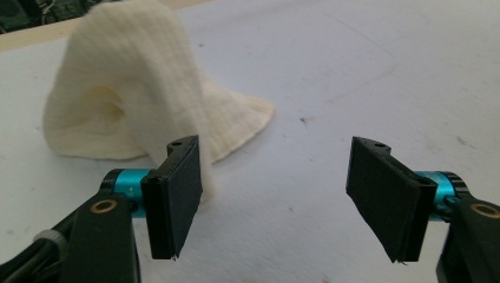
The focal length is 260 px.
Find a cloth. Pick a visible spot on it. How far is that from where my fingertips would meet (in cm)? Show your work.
Where the fingertips would meet: pixel (272, 158), depth ≈ 11.4 cm
Cloth: pixel (136, 100), depth ≈ 15.6 cm
Forward = object depth − fingertip depth = 15.6 − 11.4 = 4.2 cm
Right of the fingertips ≈ -7.9 cm
Down from the fingertips ≈ -3.2 cm
Total distance = √(forward² + right² + down²) = √(4.2² + (-7.9)² + (-3.2)²) = 9.5 cm
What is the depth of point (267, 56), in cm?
29.6
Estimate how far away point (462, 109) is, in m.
0.261
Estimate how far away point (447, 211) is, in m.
0.072
